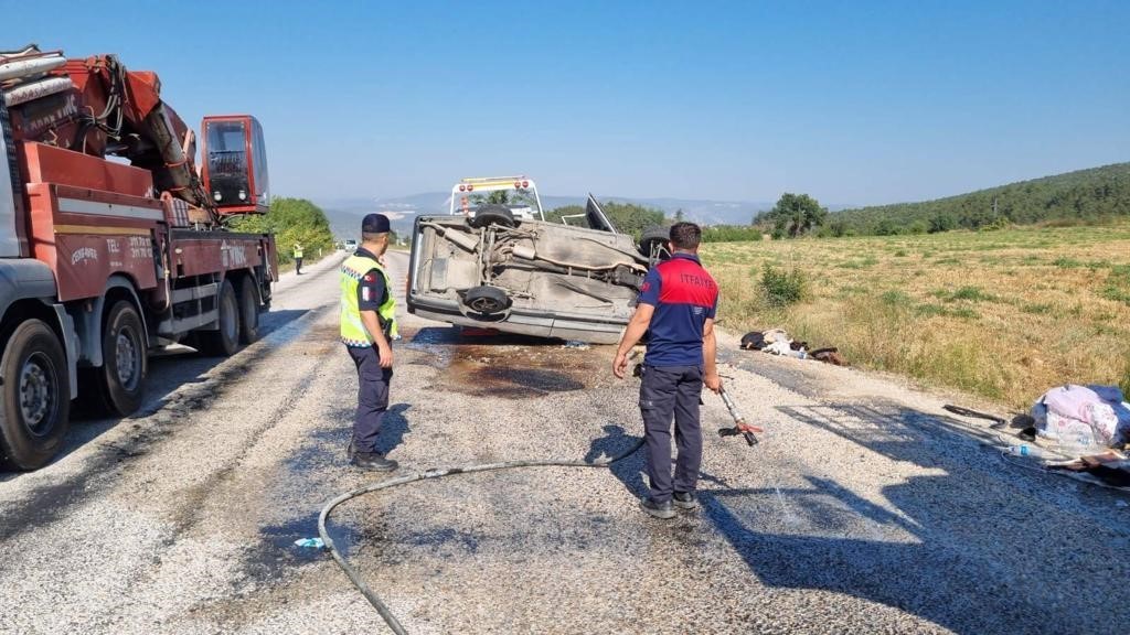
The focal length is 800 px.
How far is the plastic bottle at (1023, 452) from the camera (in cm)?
590.2
